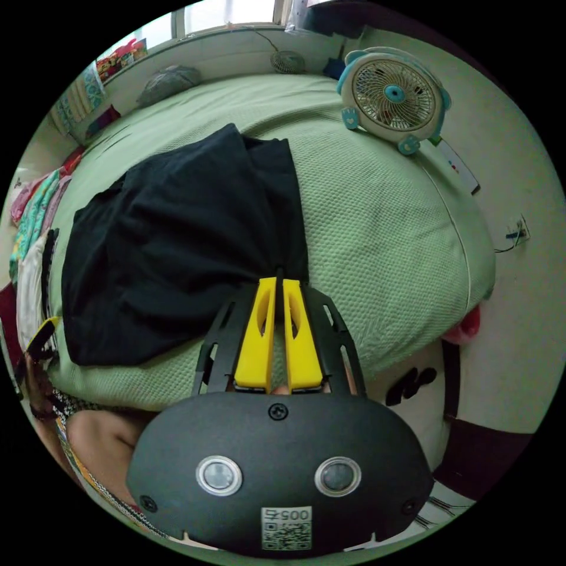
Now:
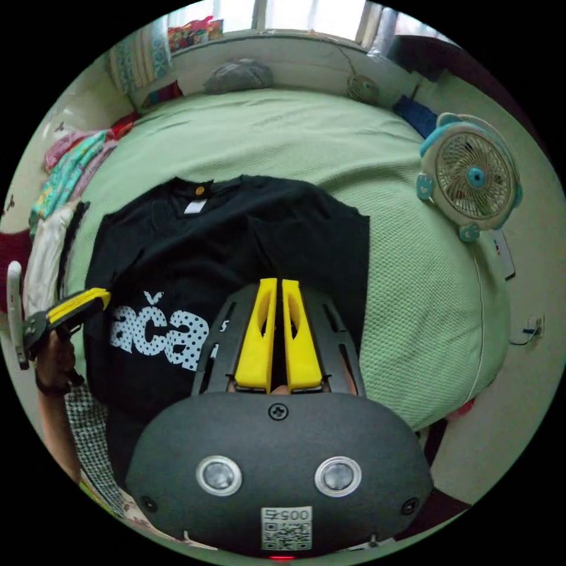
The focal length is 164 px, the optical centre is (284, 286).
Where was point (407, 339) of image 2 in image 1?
[363, 232]
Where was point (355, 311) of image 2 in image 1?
[292, 211]
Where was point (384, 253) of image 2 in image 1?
[313, 166]
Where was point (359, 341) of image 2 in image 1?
[304, 235]
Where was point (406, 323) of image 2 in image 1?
[356, 218]
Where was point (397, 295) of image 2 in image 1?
[335, 194]
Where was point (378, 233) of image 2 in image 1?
[303, 154]
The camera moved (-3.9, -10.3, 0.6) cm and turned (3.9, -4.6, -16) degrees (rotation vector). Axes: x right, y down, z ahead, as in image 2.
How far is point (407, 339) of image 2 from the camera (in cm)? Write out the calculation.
In image 1: (363, 232)
Lens distortion: too large to triangulate
Depth by eye ≈ 19.2 cm
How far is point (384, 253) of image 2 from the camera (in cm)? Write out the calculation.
In image 1: (313, 166)
Lens distortion: too large to triangulate
Depth by eye ≈ 21.7 cm
